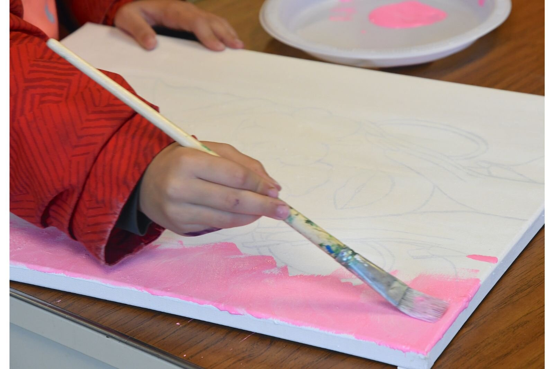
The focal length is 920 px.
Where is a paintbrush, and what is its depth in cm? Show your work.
Location: (296, 218)
Edges: (49, 41), (437, 318)
Size in the image = sqrt((437 - 49)^2 + (318 - 41)^2) = 477 px
Real size: about 27.0 cm
Depth = focal length * real size / size in the image = 920 * 27.0 / 477 = 52.1 cm
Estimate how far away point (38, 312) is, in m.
0.589
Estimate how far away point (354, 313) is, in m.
0.523
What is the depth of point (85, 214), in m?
0.580
